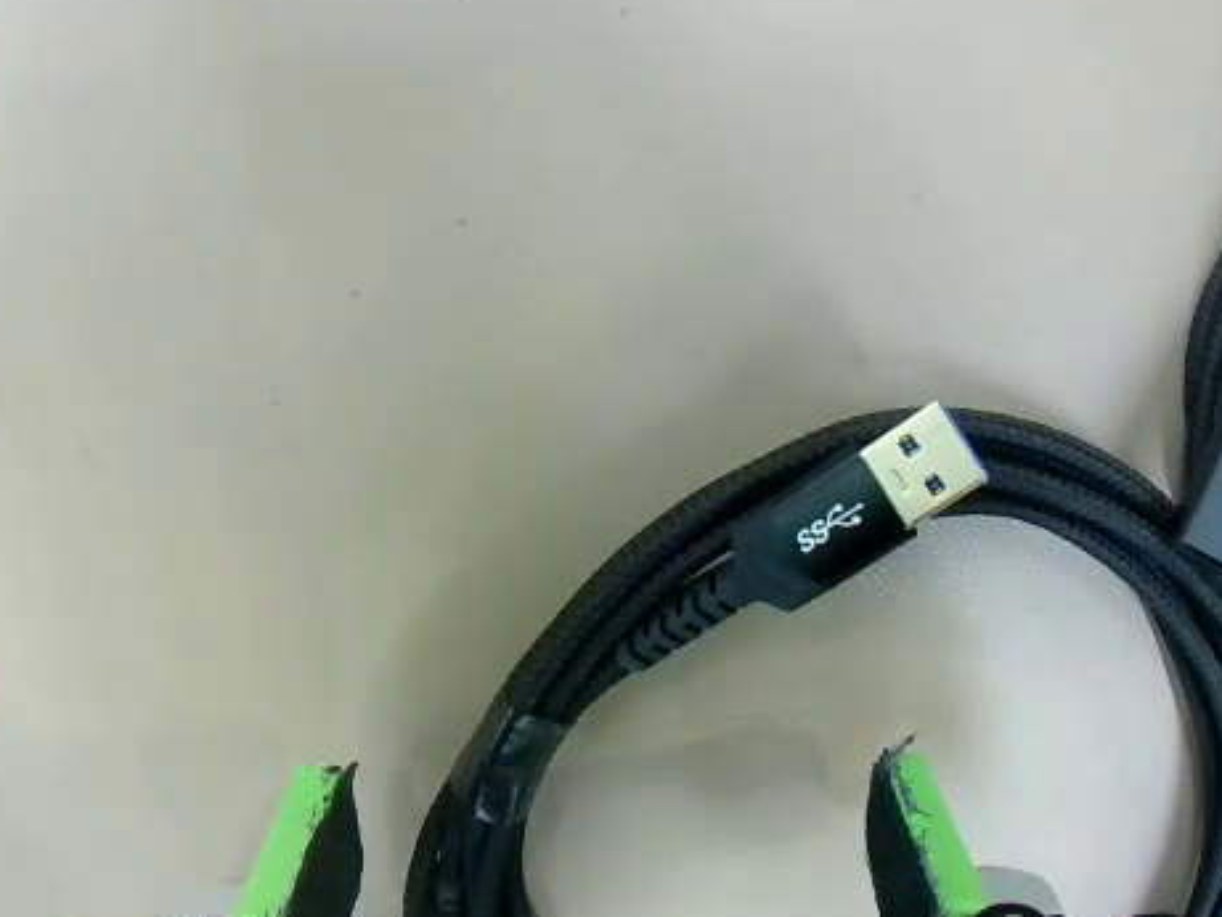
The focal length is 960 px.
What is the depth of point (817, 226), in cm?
13.9
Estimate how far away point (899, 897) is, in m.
0.113
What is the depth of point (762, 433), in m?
0.146
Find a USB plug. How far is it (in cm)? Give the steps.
Location: (815, 536)
Opposite edges: (735, 585), (965, 443)
Size in pixels = √((965 - 735)² + (585 - 443)²) = 270 px
True size ≈ 3.7 cm
Distance from the camera = focal length × true size / size in pixels = 960 × 3.7 / 270 = 13.2 cm
